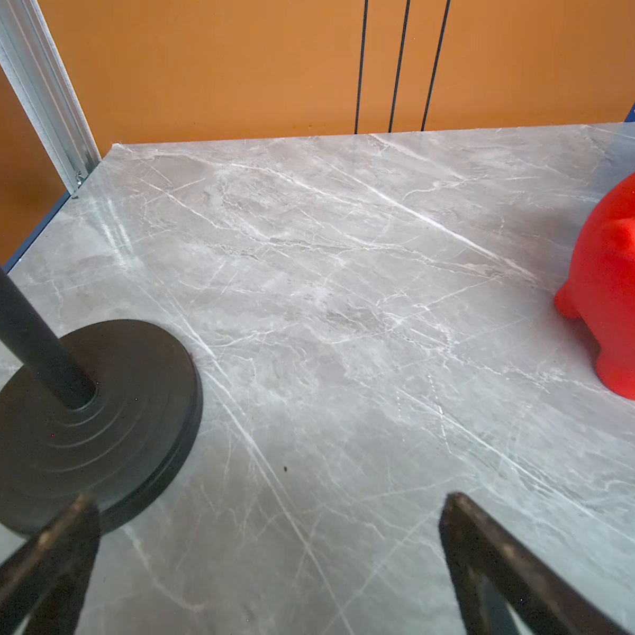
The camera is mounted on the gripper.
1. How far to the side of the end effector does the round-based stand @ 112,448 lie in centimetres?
left: 7.5 cm
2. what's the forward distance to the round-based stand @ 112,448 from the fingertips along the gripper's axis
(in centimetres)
5.9 cm
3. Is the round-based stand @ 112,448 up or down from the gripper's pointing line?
down
